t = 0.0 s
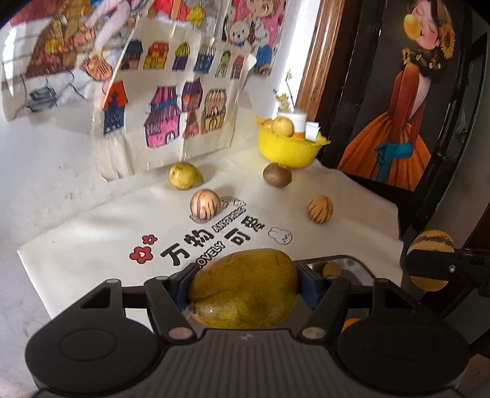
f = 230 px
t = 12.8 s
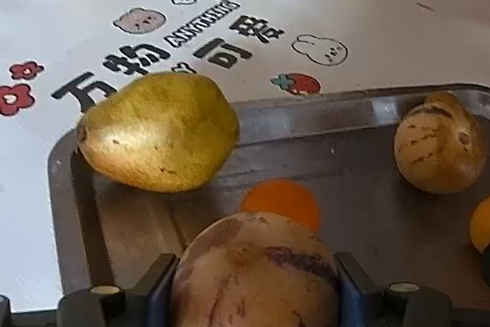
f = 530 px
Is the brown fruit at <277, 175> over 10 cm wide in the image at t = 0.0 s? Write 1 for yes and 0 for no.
0

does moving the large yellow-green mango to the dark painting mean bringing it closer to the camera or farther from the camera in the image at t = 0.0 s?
farther

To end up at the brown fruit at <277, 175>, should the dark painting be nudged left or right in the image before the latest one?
left

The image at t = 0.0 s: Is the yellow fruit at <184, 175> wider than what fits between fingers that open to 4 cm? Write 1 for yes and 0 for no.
1

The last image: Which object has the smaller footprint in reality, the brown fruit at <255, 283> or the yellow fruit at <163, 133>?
the brown fruit

